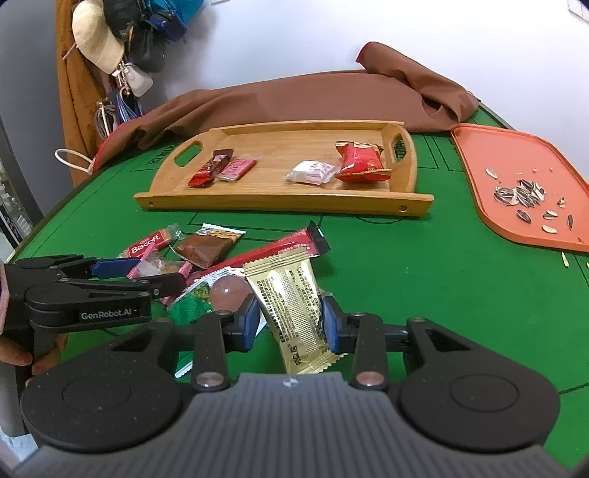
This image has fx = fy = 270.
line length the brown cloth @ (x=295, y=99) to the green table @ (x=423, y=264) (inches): 17
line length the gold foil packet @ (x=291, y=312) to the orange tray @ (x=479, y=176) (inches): 14
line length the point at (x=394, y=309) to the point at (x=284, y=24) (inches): 40
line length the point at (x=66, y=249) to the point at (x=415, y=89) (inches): 30
